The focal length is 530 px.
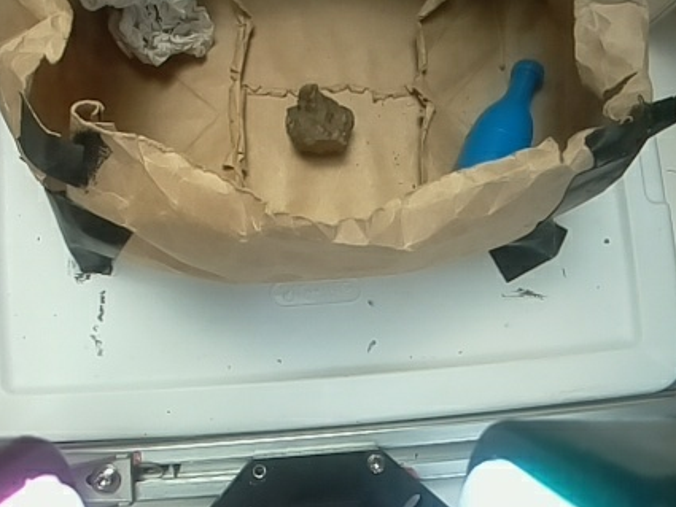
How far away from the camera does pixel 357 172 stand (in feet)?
1.014

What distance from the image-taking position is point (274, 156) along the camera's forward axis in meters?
0.304

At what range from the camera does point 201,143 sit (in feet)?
0.983

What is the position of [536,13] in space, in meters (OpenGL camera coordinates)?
(0.112, 0.135, -0.312)

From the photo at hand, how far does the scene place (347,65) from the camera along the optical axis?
0.317 m

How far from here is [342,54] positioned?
0.317 m

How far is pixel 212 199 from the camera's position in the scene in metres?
0.173

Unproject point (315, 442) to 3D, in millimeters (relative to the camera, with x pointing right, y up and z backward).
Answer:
(-11, -105, -288)

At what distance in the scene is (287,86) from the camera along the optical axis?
1.019 ft

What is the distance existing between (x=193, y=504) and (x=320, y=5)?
29.9cm

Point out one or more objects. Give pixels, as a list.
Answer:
- bag [312, 234]

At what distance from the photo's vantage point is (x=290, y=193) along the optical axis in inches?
11.89
